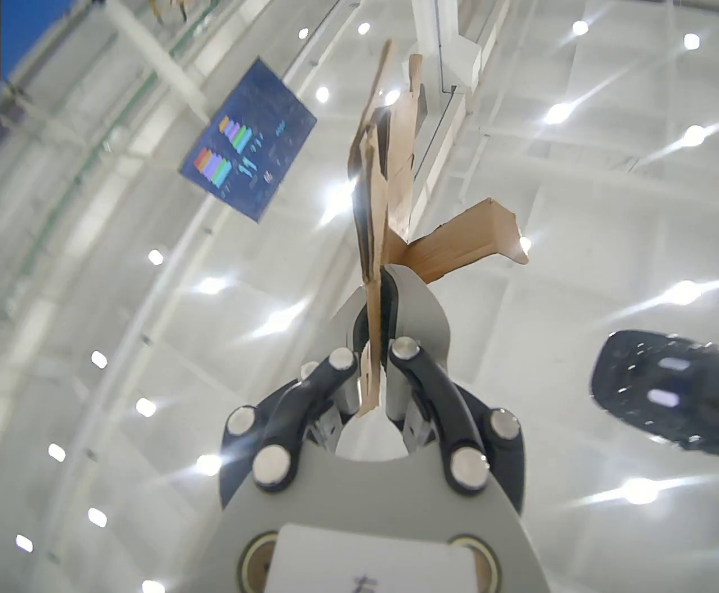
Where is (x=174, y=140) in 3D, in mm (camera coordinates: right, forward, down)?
(-2691, 3632, -2030)

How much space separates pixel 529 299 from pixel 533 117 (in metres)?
2.467

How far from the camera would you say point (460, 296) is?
3.275 meters

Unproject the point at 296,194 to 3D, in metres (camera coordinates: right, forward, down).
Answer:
(-1.061, 4.180, -1.414)

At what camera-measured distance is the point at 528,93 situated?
359.5 centimetres

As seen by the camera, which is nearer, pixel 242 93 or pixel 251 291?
pixel 242 93

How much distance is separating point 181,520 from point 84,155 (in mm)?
4901

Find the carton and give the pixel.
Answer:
(388, 185)

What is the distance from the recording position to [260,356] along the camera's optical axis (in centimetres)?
363.7

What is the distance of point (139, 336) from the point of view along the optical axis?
3774 millimetres

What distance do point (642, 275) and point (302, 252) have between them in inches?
156.94

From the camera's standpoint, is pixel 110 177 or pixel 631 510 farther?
pixel 110 177

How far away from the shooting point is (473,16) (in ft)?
11.839

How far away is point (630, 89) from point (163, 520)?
26.992 feet

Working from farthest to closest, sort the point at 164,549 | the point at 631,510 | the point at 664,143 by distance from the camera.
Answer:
the point at 164,549 → the point at 664,143 → the point at 631,510

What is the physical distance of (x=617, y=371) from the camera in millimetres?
428

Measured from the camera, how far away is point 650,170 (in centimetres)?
296.4

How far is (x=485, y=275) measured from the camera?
324.7 cm
